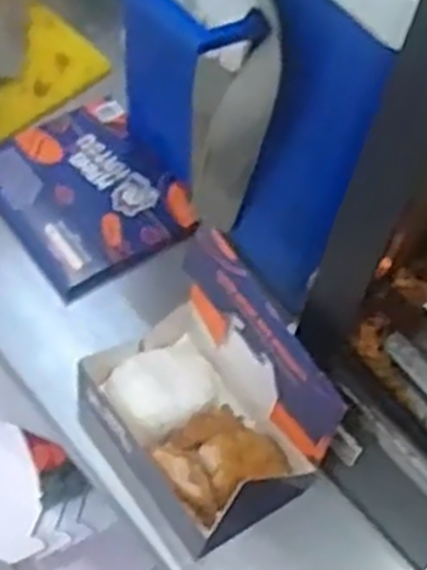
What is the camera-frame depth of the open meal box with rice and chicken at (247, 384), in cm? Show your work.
Opposite edges: (203, 229), (195, 557)
Physical size across the line of sight: about 24.3 cm
Apparent size = sqrt((203 - 195)^2 + (557 - 229)^2) = 328 px
Focal length: about 900 px
Distance = focal length * physical size / apparent size = 900 * 24.3 / 328 = 66.7 cm
